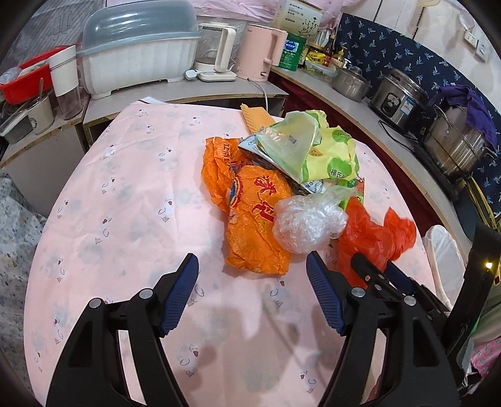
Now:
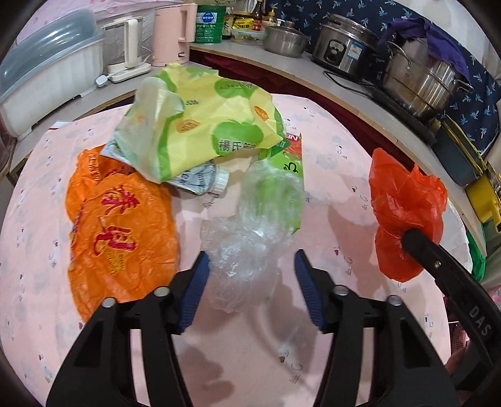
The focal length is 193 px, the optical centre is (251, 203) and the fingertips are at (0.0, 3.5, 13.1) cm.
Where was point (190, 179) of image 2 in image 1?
[312, 186]
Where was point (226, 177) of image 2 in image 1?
[325, 191]
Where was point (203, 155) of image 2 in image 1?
[323, 175]
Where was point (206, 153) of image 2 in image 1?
[324, 174]
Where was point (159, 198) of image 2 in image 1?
[287, 192]
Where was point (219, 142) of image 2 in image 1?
[331, 169]
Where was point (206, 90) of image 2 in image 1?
[327, 132]
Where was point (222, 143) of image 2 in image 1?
[333, 171]
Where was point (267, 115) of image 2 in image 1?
[351, 158]
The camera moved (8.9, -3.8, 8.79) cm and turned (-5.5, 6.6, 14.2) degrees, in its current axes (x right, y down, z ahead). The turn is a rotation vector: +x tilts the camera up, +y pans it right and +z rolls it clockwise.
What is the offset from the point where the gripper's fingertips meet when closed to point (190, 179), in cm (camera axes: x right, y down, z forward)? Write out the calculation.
Match in image 1: (312, 186)
Lens distortion: too large to triangulate
Depth ~ 15.2 cm
Right of the camera ~ -5.0 cm
Down from the camera ~ -1.9 cm
From the fingertips = (right, down, depth) - fingertips = (-5.0, -1.9, 15.2) - (0.0, 3.5, 13.1) = (-5.0, -5.4, 2.1) cm
Would closing now pinch that exact spot? no
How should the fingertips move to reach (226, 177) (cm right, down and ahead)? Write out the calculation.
Match in image 1: (325, 191)
Lens distortion: too large to triangulate
Depth ~ 18.1 cm
Right of the camera = (x - centre x) * depth / focal length = (226 - 251) * 18.1 / 193 = -2.3 cm
Down from the camera = (y - centre y) * depth / focal length = (177 - 203) * 18.1 / 193 = -2.4 cm
From the fingertips = (right, down, depth) - fingertips = (-2.3, -2.4, 18.1) - (0.0, 3.5, 13.1) = (-2.3, -5.9, 5.0) cm
Would closing now pinch that exact spot? no
